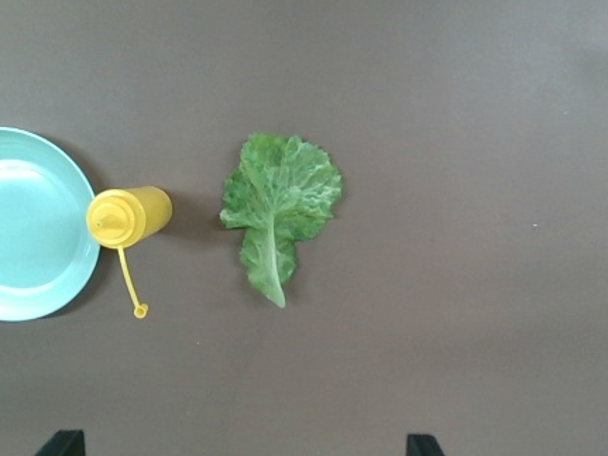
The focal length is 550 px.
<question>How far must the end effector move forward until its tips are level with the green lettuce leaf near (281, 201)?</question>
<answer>39.6 centimetres.</answer>
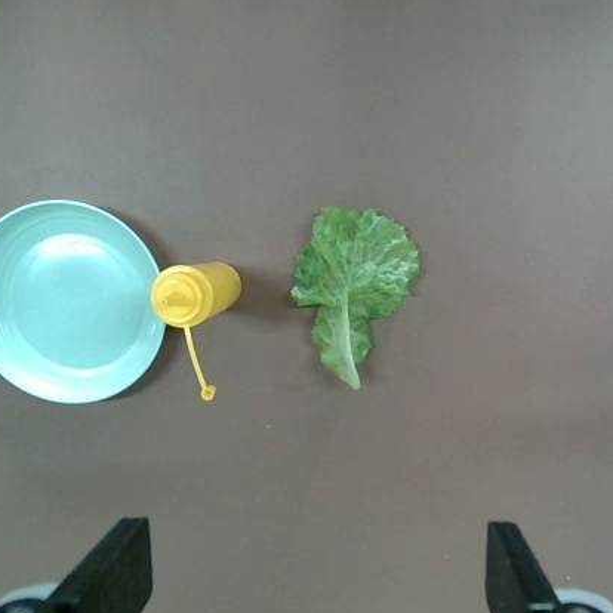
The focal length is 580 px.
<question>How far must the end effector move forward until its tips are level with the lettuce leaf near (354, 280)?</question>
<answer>39.6 centimetres.</answer>
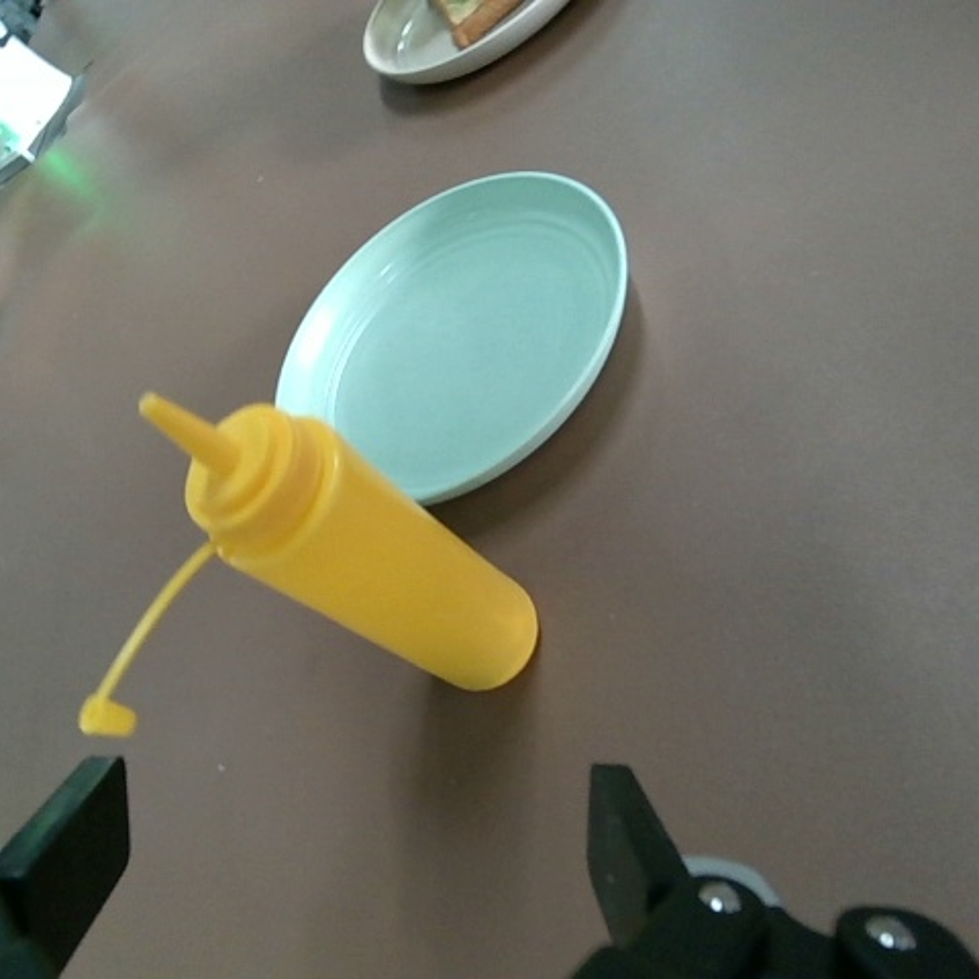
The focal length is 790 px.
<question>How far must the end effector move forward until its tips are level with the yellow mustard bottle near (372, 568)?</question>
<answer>7.5 centimetres.</answer>
